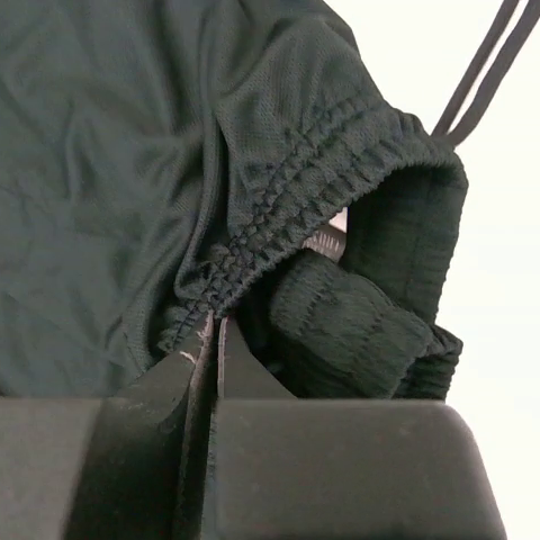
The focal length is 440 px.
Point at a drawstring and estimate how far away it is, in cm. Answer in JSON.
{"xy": [516, 38], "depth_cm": 17.3}
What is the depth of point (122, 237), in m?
0.211
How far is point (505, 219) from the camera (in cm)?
17.8
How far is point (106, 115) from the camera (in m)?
0.210
